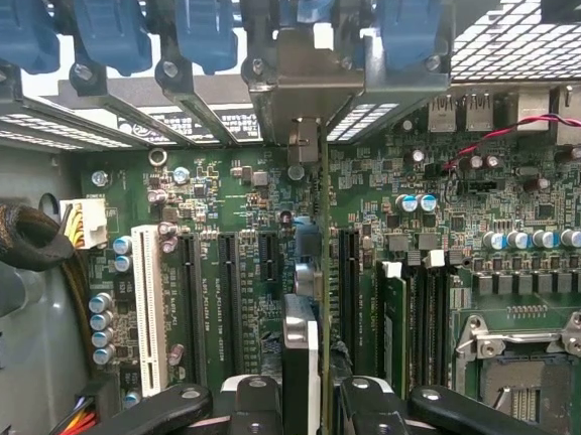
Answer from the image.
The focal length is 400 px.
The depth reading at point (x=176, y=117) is 20.4 centimetres.
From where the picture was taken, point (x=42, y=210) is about 18.2 centimetres away.
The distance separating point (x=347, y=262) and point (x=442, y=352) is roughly 7.1 centimetres.
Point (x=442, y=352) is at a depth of 20.9 centimetres.
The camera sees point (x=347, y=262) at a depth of 20.2 centimetres.
